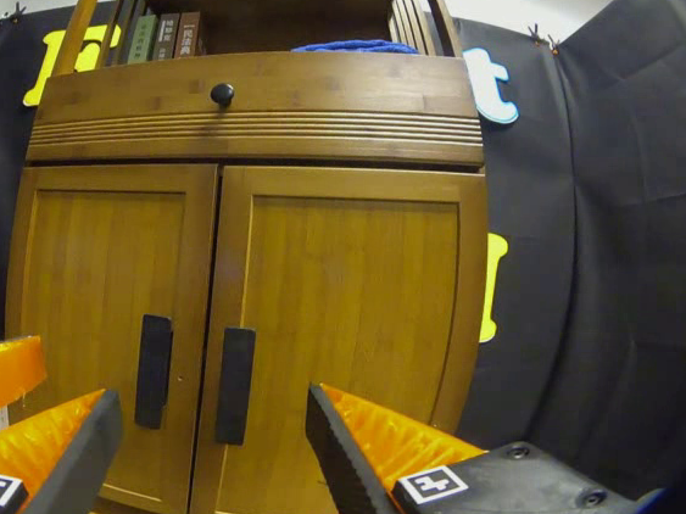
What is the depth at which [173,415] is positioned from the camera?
37.7 cm

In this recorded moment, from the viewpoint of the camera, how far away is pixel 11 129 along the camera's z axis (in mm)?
722

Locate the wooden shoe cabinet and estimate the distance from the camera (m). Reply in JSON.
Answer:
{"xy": [252, 302], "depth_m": 0.378}

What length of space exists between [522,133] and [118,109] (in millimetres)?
1037

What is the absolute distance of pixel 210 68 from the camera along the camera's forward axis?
1.290ft

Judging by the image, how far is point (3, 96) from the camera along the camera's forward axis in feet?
2.33

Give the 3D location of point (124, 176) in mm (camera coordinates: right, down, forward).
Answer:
(-239, -101, 374)

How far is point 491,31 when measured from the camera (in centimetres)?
102.1

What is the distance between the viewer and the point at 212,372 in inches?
14.69

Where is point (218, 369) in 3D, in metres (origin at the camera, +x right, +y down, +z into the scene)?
(-0.119, 0.134, 0.372)

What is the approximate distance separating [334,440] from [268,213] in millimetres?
297

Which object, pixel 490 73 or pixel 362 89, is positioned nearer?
pixel 362 89

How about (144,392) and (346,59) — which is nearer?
(144,392)

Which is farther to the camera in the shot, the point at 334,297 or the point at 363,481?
the point at 334,297

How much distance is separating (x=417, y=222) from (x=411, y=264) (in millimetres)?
47

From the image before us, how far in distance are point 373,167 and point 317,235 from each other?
3.94 inches

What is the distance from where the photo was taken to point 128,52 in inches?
25.81

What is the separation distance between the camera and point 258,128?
1.269 ft
